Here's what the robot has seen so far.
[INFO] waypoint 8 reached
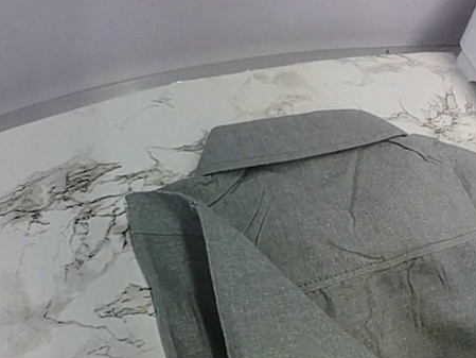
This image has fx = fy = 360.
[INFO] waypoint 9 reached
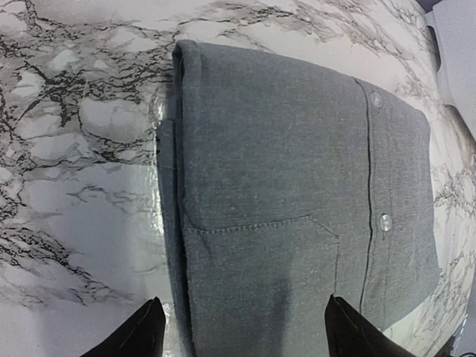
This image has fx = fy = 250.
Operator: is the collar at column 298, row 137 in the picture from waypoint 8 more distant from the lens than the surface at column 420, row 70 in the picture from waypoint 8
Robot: no
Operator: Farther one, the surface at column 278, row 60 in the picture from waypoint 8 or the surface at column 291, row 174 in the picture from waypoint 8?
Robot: The surface at column 278, row 60 in the picture from waypoint 8 is the more distant one.
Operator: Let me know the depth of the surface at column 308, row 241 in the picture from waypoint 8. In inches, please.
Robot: Roughly 8.2 in from the viewpoint.
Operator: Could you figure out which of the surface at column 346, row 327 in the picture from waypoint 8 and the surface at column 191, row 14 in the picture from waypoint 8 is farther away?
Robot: The surface at column 191, row 14 in the picture from waypoint 8 is farther.
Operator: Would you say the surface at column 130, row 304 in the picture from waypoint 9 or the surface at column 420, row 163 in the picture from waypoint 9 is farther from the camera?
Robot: the surface at column 420, row 163 in the picture from waypoint 9
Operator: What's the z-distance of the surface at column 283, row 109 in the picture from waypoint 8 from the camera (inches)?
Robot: That's 11.2 in.
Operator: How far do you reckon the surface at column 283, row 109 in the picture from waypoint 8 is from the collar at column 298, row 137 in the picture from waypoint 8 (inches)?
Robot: That's roughly 1.8 in.
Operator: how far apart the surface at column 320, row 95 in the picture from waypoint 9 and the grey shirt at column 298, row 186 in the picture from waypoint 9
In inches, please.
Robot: My estimate is 2.2 in.
